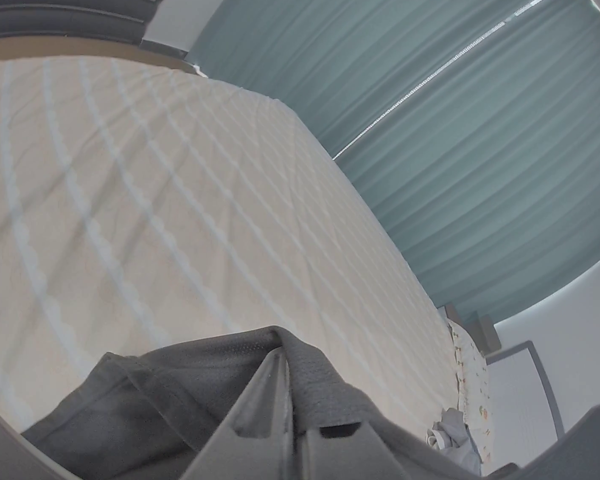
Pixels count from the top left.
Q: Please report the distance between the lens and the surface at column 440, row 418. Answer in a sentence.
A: In this image, the depth of the surface at column 440, row 418 is roughly 20.1 inches.
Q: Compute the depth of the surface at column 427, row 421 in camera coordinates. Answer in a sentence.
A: The z-distance from the camera to the surface at column 427, row 421 is 17.7 inches.
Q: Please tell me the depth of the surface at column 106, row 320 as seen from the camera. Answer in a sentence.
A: The photo places the surface at column 106, row 320 at a depth of 6.1 inches.
